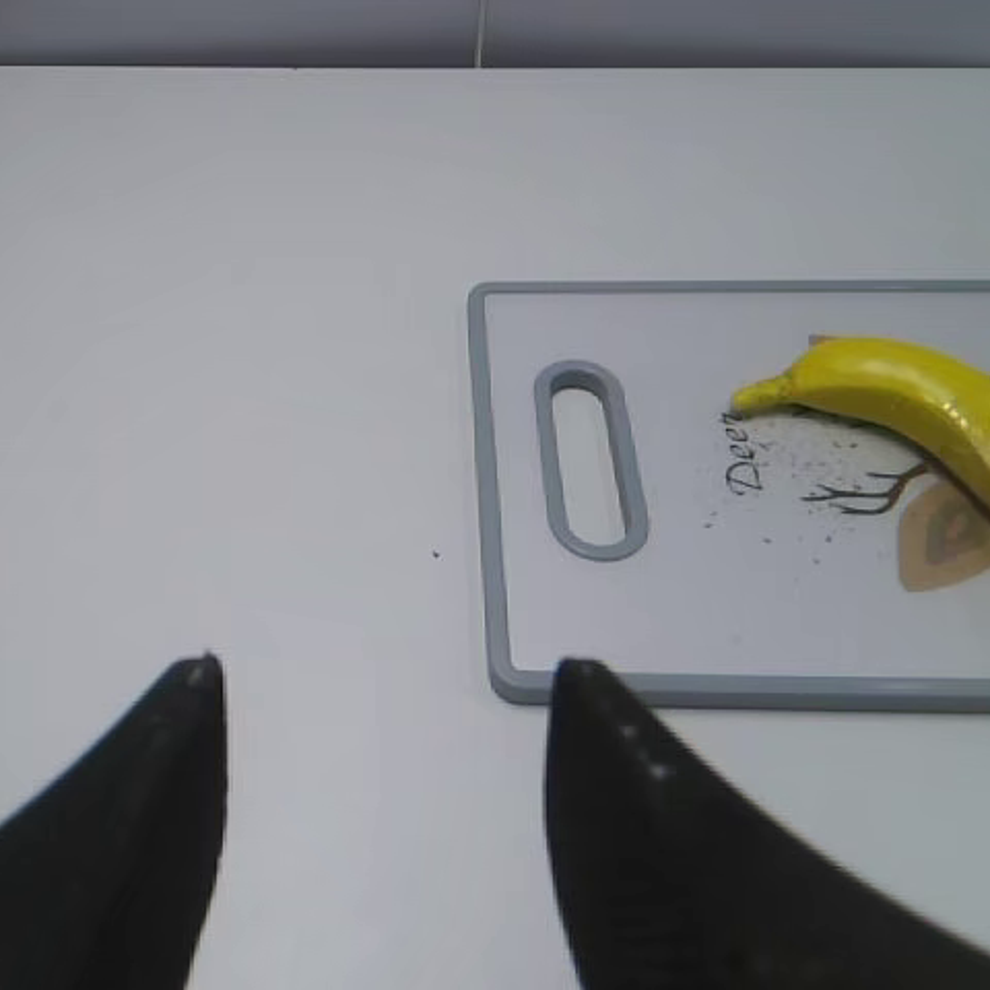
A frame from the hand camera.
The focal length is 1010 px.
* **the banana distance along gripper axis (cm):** 30.2
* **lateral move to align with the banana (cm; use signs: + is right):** 21.8
